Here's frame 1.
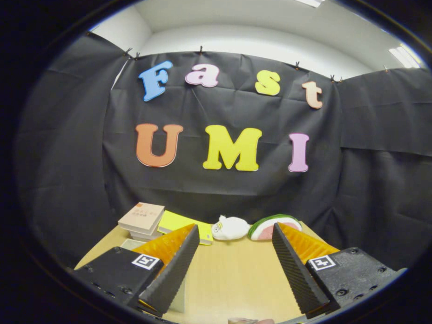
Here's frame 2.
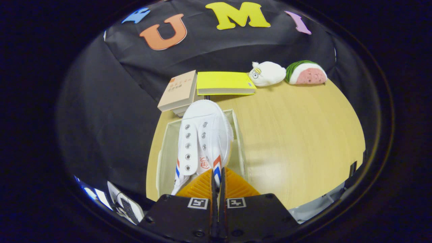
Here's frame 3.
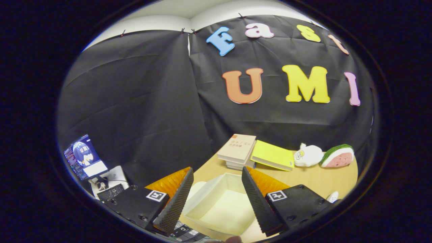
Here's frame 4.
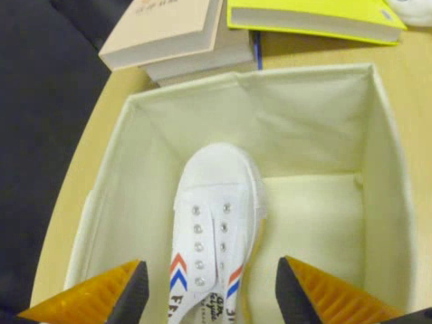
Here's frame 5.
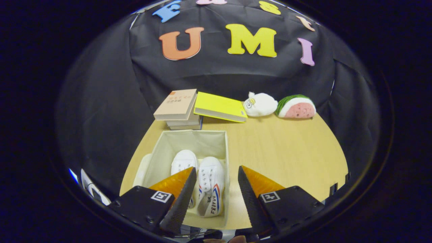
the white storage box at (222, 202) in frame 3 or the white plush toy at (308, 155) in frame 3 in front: the white storage box
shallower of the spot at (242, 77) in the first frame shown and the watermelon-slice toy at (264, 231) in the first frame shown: the watermelon-slice toy at (264, 231) in the first frame shown
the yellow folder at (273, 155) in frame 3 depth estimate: 51 cm
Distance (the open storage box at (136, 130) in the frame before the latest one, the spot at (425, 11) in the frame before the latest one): 46 cm
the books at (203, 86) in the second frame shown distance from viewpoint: 42 cm
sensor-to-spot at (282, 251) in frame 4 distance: 28 cm
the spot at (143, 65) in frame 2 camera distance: 53 cm
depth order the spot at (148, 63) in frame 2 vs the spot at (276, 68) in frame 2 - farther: the spot at (148, 63) in frame 2
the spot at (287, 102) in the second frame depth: 40 cm
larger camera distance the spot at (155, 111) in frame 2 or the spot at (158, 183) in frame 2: the spot at (155, 111) in frame 2
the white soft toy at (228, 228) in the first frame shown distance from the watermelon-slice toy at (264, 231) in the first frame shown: 17 cm
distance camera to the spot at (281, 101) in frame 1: 93 cm
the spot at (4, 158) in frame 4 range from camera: 62 cm
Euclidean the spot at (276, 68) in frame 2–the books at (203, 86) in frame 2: 36 cm
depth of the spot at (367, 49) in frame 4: 37 cm
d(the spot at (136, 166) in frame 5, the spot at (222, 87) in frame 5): 75 cm
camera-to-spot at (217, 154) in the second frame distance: 13 cm
